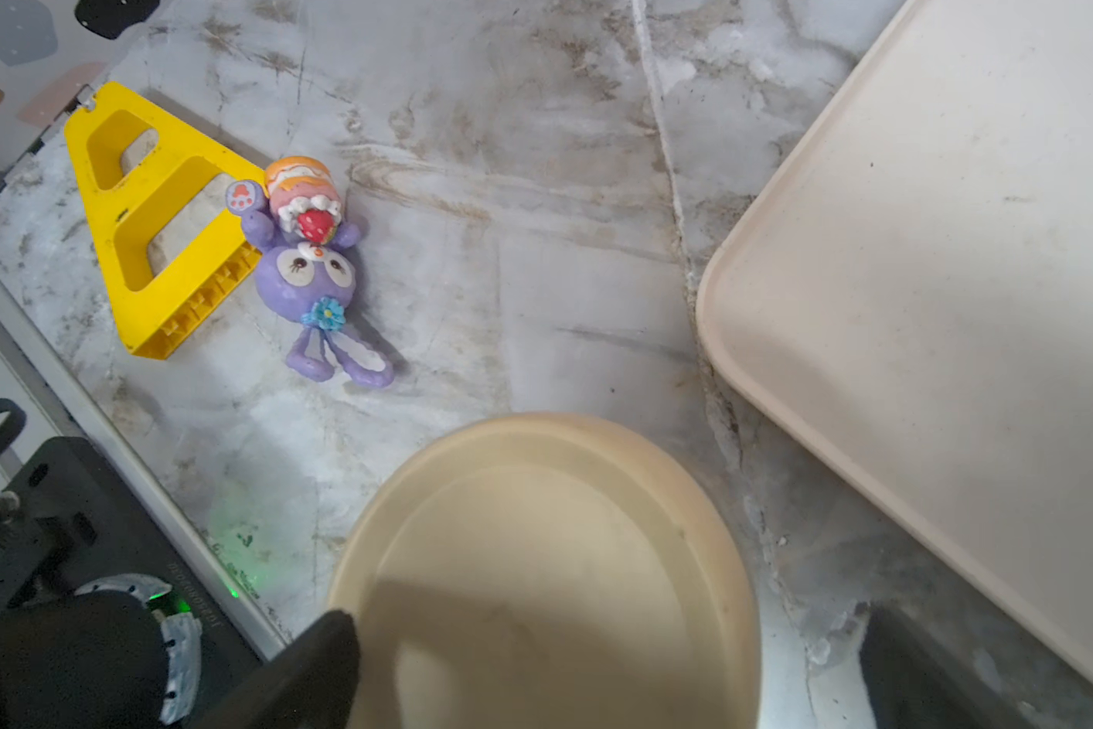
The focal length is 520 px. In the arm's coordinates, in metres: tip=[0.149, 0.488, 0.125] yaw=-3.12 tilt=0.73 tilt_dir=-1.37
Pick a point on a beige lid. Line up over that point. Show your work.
Beige lid: at (543, 590)
Spot straight below the gripper: (616, 637)
Offset right in the image ≈ -0.012 m
Offset up in the image ≈ 0.008 m
Image right, in the arm's axes = (cos(yaw), sin(yaw)) = (cos(-3.12), sin(-3.12)) = (-1.000, -0.022)
Image up, in the arm's axes = (-sin(yaw), cos(yaw)) = (0.022, -1.000)
Move = offset right * image right + offset up * image up = -0.012 * (-1.000, -0.022) + 0.008 * (0.022, -1.000) = (0.012, -0.008) m
New position = tip + move = (0.149, 0.488) + (0.012, -0.008) = (0.161, 0.480) m
Distance to move = sqrt(0.012^2 + (-0.008)^2) = 0.014 m
Lined up to begin with (within 0.02 m)? 0.014 < 0.02, so yes
